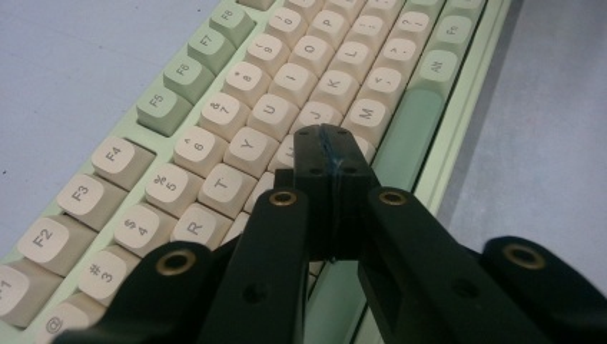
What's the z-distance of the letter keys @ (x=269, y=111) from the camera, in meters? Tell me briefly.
The estimated depth of the letter keys @ (x=269, y=111) from the camera is 0.132 meters.

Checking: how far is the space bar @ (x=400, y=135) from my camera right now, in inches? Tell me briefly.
Relative to the camera, the space bar @ (x=400, y=135) sits at a depth of 4.8 inches.

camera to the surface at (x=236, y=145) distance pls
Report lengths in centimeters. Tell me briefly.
Measured from the camera, the surface at (x=236, y=145) is 12.5 centimeters away.

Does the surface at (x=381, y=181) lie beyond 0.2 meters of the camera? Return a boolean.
False

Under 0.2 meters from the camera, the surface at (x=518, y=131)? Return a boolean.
True

